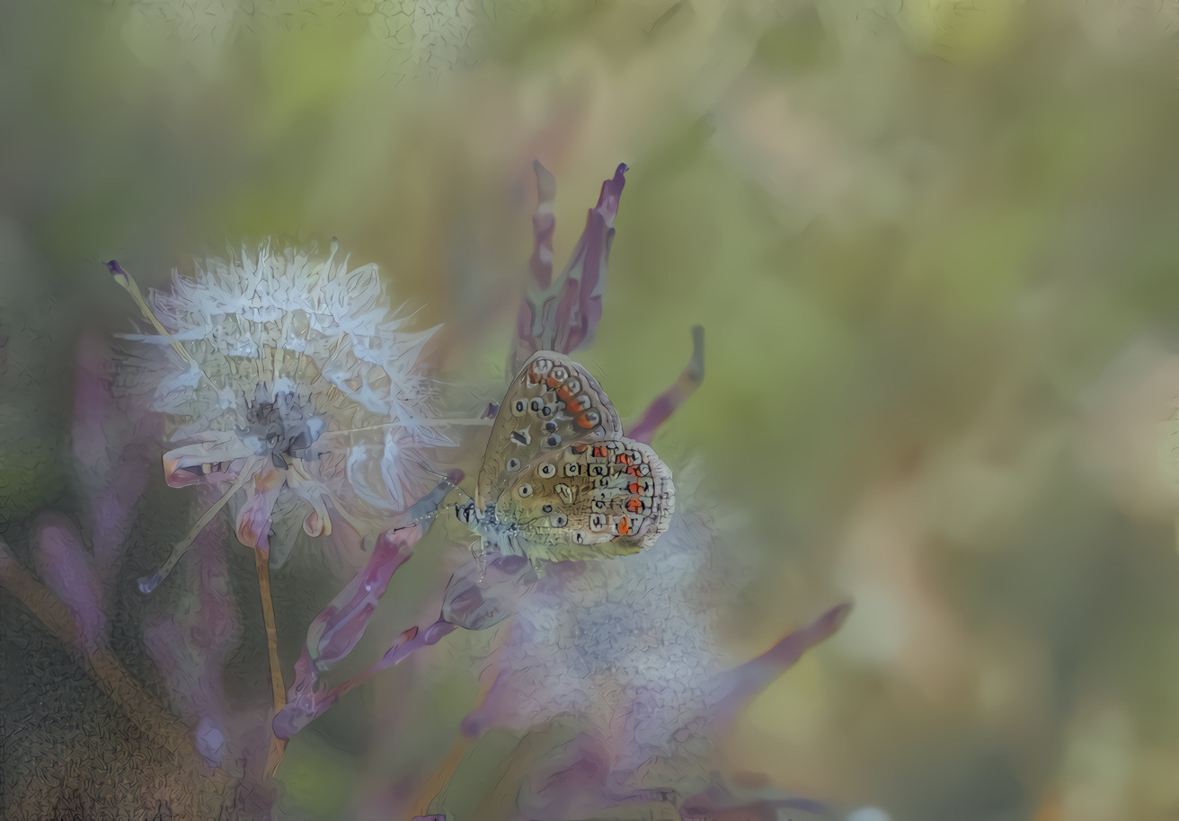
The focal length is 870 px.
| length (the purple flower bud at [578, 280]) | 2 centimeters |
